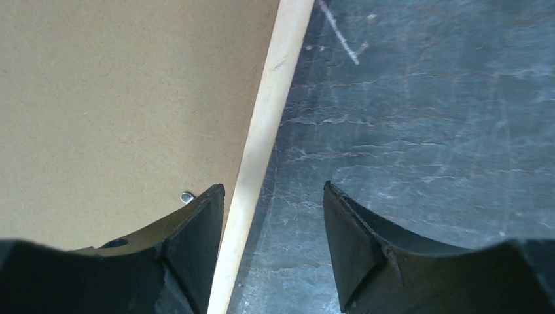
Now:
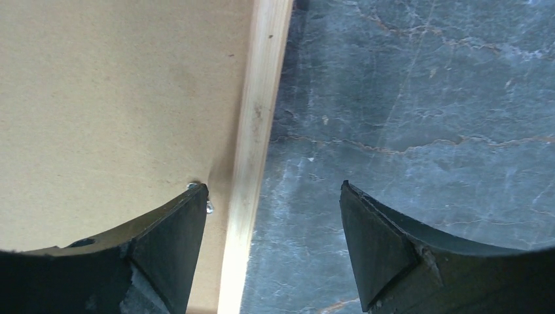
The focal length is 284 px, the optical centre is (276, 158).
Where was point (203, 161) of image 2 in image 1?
hidden
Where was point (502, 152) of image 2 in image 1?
hidden
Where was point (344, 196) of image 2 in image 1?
on the gripper
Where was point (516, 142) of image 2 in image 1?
hidden
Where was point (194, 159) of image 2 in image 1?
hidden
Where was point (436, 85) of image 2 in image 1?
[290, 230]
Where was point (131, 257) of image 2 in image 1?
on the gripper
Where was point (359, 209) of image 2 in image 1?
on the gripper
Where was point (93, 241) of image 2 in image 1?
on the gripper
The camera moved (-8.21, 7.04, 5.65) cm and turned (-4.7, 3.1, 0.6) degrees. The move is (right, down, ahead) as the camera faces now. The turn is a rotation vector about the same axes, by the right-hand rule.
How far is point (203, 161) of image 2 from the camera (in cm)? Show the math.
Match in image 1: hidden, so can't triangulate
Estimated depth ≈ 15.7 cm
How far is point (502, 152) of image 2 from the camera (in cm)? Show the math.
Match in image 1: hidden, so can't triangulate
Estimated depth ≈ 15.8 cm
